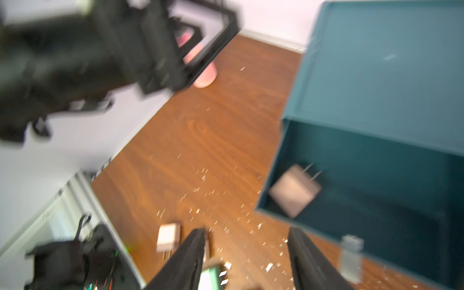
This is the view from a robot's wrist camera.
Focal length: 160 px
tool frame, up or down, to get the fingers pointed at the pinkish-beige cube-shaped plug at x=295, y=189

Down.

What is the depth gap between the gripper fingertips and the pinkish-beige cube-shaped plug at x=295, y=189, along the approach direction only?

Approx. 8.4 centimetres.

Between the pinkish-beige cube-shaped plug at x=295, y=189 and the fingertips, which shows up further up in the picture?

The pinkish-beige cube-shaped plug at x=295, y=189.

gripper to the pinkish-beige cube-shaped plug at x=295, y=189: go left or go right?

Right.

